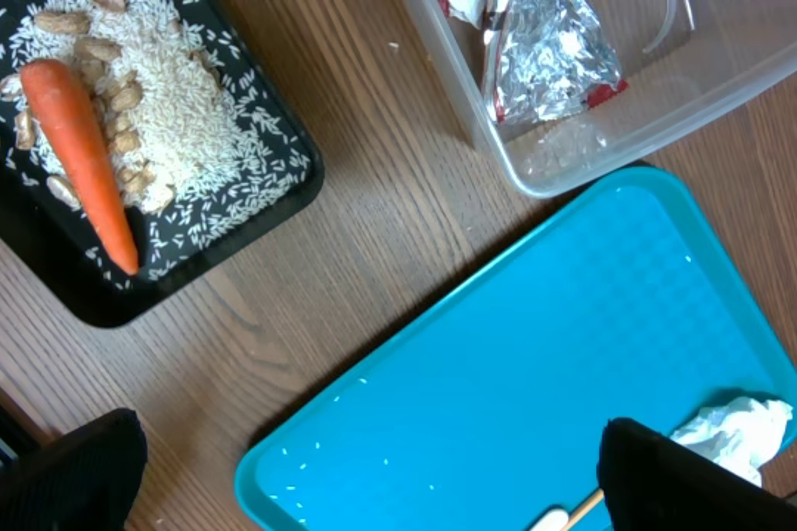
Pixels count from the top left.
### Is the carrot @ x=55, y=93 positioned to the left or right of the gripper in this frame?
left

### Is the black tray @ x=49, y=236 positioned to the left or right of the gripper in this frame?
left

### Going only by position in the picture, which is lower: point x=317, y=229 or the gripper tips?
the gripper tips

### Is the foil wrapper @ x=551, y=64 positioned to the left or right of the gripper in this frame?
right

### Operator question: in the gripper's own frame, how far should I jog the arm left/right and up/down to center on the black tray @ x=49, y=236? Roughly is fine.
left: 212 mm and down: 47 mm

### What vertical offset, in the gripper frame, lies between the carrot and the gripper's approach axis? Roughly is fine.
up: 43 mm

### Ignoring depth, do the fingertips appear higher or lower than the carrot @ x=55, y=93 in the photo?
lower

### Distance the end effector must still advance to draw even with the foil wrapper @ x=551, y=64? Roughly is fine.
236 mm

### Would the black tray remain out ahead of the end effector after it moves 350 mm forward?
no

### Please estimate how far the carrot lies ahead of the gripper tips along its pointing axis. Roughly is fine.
203 mm

